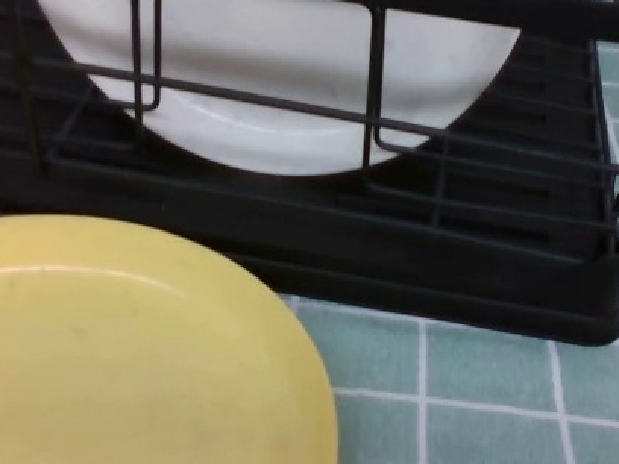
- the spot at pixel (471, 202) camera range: 38.6 cm.
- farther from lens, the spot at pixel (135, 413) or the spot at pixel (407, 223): The spot at pixel (407, 223).
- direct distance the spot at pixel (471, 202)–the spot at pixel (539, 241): 3.4 cm.
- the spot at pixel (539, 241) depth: 37.2 cm.
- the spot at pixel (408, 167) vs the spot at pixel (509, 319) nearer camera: The spot at pixel (509, 319).
